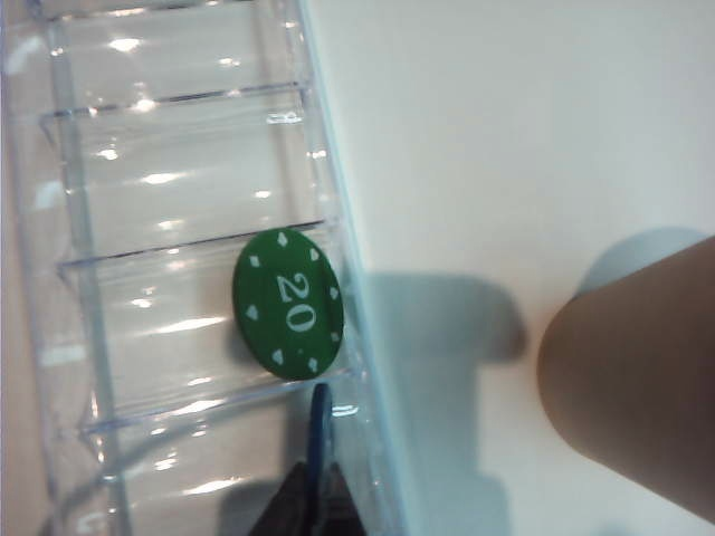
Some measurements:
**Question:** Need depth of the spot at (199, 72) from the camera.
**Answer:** 16.0cm

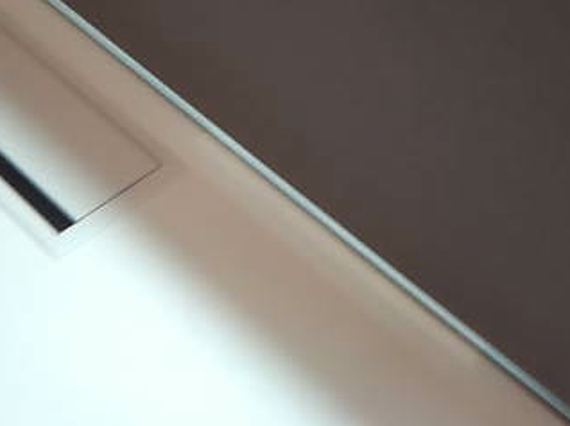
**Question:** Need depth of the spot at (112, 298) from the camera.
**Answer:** 48.5cm

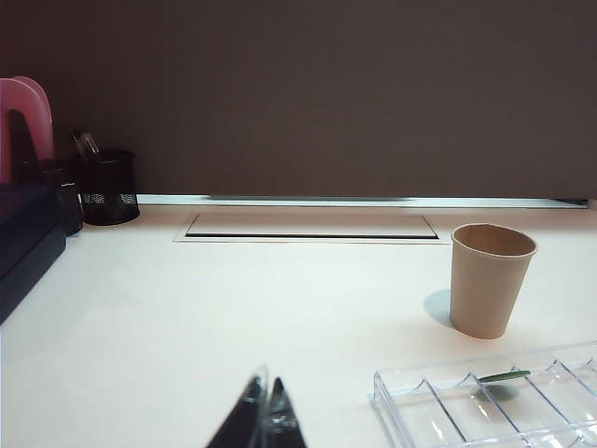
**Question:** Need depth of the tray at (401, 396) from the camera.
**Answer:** 32.8cm

